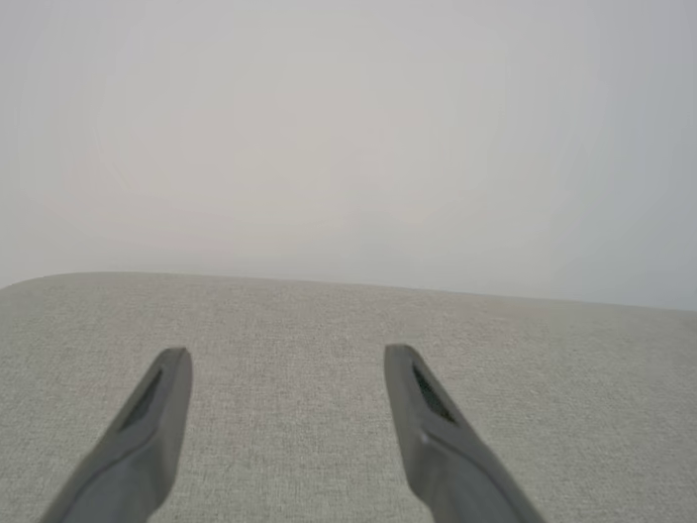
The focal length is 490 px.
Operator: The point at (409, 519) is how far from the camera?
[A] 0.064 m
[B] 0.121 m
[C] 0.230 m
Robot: C
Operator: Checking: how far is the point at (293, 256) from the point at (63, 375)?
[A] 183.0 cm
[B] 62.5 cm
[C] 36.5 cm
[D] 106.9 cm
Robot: C
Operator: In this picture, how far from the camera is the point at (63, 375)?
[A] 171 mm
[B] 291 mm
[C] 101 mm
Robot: B
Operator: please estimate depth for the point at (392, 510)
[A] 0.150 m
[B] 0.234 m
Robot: B
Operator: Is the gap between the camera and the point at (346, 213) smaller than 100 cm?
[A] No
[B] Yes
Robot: B
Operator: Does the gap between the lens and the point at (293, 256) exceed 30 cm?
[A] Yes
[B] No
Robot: A
